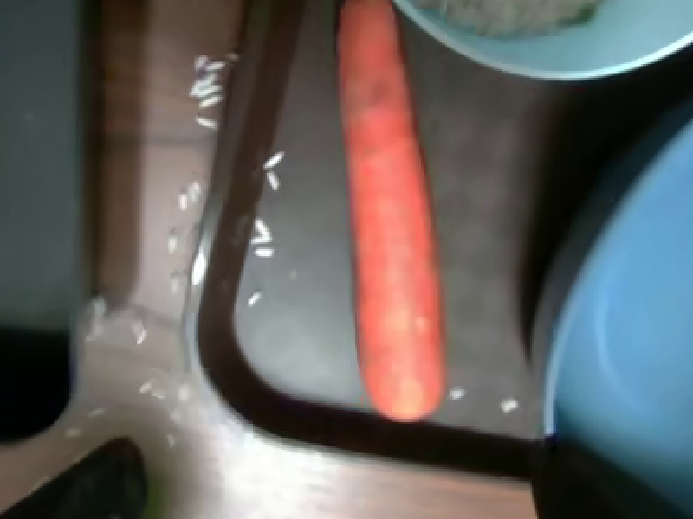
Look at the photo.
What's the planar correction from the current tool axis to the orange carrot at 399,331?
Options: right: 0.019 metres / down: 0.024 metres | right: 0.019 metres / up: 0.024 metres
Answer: right: 0.019 metres / down: 0.024 metres
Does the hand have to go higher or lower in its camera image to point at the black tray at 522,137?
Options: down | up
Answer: up
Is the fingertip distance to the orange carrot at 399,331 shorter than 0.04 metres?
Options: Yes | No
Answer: No
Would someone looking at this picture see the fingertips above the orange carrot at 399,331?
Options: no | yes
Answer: no
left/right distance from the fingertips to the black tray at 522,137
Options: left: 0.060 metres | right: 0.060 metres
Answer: right: 0.060 metres
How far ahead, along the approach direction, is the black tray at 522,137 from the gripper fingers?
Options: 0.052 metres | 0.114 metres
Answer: 0.114 metres
